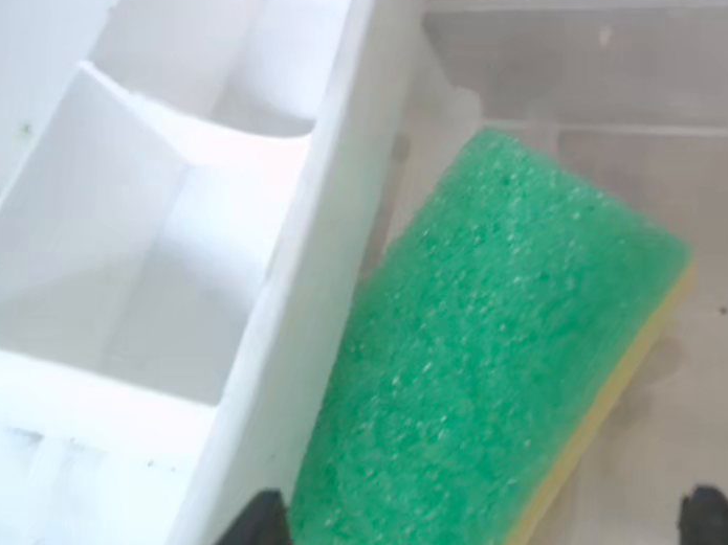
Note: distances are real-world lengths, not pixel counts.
Calculate the distance from pixel [589, 189] to pixel [203, 239].
roughly 4.3 in

Find the depth of pixel [188, 237].
It's about 8.3 in away.

What's the distance from my viewpoint to pixel [56, 159]?
7.7 in or so.

